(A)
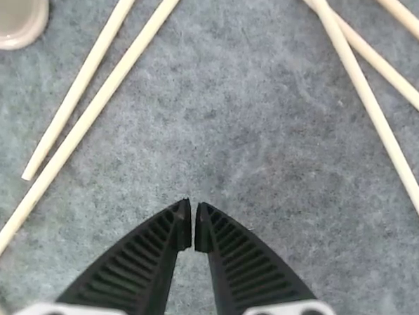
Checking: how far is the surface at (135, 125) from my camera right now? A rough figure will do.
15 cm.

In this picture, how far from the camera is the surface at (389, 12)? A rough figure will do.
16 cm.

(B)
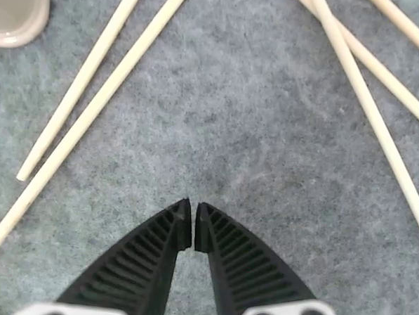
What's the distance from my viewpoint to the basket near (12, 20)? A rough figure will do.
14 cm.

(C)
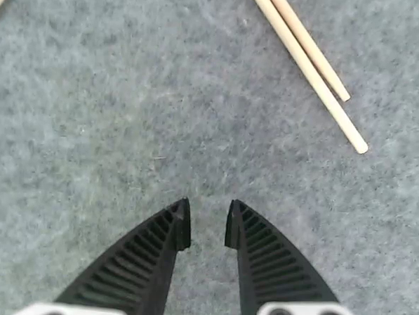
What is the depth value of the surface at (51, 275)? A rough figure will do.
14 cm.

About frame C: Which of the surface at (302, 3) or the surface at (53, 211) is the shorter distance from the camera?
The surface at (53, 211).

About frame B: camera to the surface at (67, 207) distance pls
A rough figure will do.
15 cm.

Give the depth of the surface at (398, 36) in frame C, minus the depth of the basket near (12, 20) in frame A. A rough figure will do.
3 cm.

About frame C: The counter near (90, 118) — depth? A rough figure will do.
14 cm.

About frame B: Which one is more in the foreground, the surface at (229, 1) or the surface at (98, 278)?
The surface at (98, 278).

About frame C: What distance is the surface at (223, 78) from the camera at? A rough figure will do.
15 cm.

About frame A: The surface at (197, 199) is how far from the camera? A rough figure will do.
16 cm.

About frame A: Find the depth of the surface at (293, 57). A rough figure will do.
16 cm.

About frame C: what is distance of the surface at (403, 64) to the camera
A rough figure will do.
17 cm.

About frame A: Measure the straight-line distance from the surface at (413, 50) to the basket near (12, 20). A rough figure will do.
19 cm.

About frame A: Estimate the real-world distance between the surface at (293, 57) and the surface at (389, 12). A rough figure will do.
5 cm.

